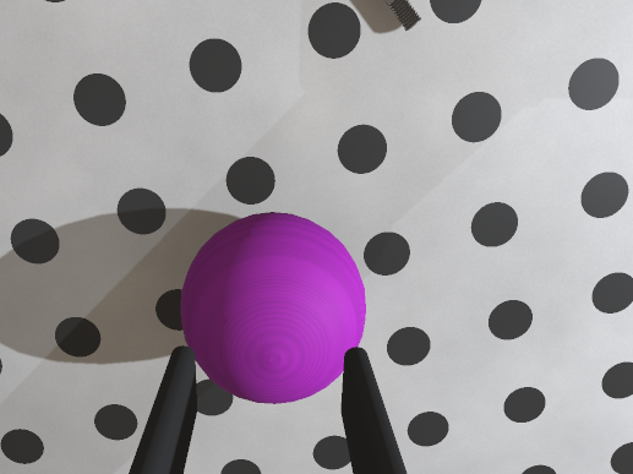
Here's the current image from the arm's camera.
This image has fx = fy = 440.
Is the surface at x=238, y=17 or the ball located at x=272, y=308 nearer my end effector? It would be the ball located at x=272, y=308.
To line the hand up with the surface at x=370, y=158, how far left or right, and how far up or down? Approximately 1.4 inches to the right and 1.2 inches up.
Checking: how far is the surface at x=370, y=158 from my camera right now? Estimated at 6.1 inches.
